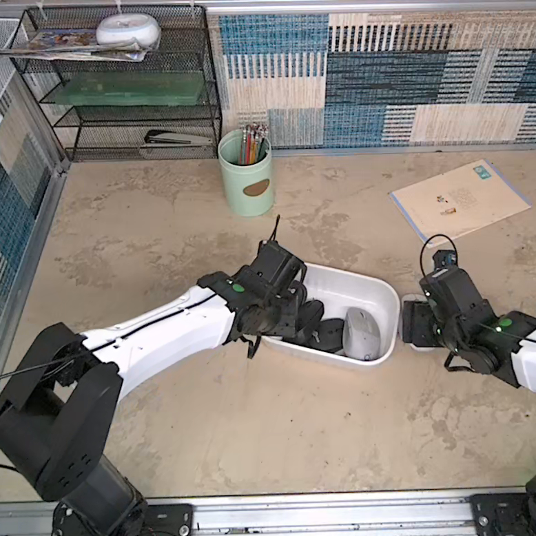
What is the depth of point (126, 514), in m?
0.639
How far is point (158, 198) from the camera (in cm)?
114.8
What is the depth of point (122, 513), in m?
0.627
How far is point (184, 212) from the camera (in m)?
1.134
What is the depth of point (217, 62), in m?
1.078
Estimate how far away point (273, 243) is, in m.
0.708
